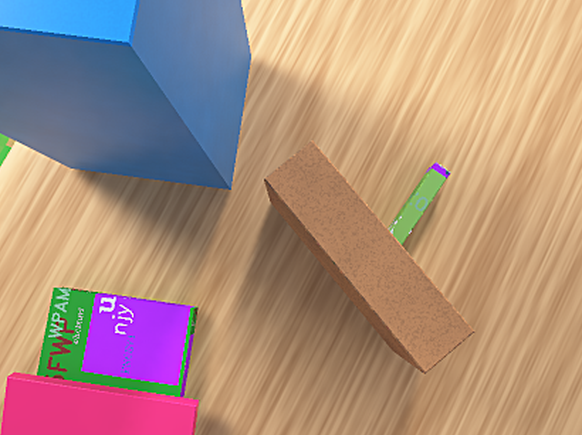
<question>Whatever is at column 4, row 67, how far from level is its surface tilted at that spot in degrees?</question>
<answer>90 deg</answer>
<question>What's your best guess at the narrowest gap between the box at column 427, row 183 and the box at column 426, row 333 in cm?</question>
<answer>0.5 cm</answer>
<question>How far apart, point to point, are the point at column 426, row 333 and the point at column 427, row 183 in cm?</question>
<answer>11.4 cm</answer>
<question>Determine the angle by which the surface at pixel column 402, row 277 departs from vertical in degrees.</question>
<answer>90 deg</answer>
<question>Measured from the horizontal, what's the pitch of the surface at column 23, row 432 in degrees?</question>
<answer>10 deg</answer>
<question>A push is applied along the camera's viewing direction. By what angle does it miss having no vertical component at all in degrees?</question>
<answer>84 deg</answer>
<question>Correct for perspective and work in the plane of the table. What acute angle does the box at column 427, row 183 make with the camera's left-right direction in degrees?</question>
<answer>55 deg</answer>
